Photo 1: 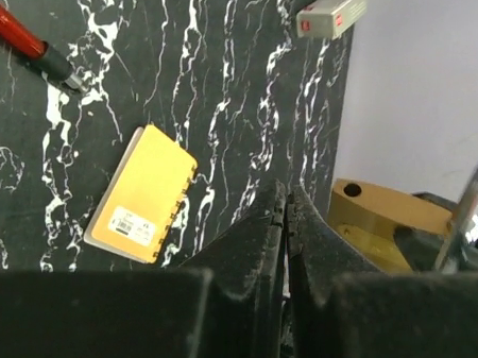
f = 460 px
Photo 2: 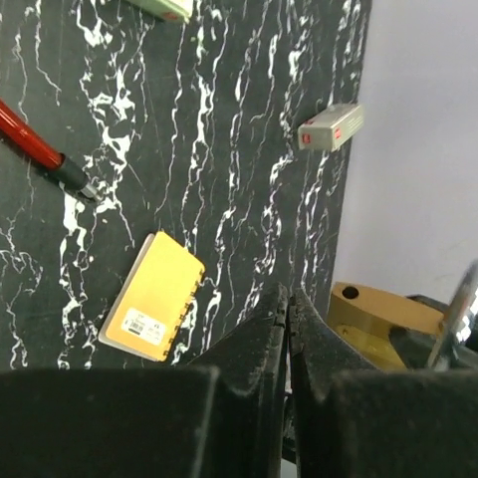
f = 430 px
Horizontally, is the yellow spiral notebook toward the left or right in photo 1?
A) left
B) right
A
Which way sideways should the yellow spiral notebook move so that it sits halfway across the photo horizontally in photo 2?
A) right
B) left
A
